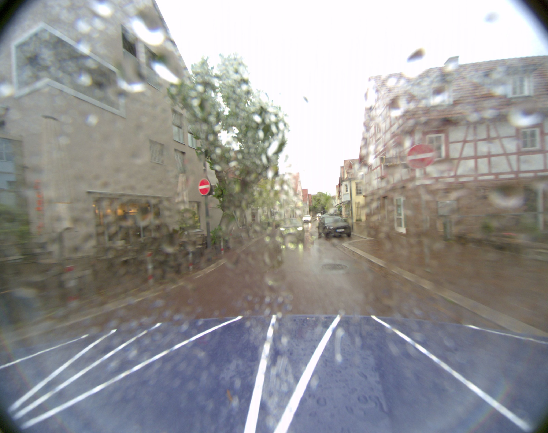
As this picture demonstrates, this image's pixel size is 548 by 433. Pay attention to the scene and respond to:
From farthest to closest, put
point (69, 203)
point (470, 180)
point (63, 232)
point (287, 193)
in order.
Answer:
point (287, 193) > point (470, 180) > point (69, 203) > point (63, 232)

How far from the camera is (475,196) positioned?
29.5ft

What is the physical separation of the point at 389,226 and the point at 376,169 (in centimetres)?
463

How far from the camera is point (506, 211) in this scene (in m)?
8.86

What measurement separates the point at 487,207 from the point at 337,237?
7492 mm

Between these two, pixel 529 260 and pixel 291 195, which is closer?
pixel 529 260

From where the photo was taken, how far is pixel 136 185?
10.9 m

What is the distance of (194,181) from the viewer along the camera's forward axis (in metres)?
15.4

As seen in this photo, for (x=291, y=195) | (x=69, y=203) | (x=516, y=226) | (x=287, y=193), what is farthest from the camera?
(x=291, y=195)

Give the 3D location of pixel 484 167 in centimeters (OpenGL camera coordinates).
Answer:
(974, 235, -893)

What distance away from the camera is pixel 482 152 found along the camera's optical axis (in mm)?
8903

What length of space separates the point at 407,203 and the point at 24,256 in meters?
17.9

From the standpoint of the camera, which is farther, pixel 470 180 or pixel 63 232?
pixel 470 180

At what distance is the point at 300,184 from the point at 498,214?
54339 mm

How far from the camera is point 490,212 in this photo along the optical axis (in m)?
8.95

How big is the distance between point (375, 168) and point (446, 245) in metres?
8.19

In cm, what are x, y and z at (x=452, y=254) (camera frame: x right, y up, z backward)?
(745, -149, -806)

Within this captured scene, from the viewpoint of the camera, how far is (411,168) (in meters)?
4.58

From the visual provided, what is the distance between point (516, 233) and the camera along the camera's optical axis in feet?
22.5

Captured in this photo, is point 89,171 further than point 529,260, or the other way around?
point 89,171

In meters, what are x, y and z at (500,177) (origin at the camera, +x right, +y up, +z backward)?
(10.41, 1.92, -8.88)

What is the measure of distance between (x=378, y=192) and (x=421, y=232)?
218 inches

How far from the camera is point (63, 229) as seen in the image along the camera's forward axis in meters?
5.06
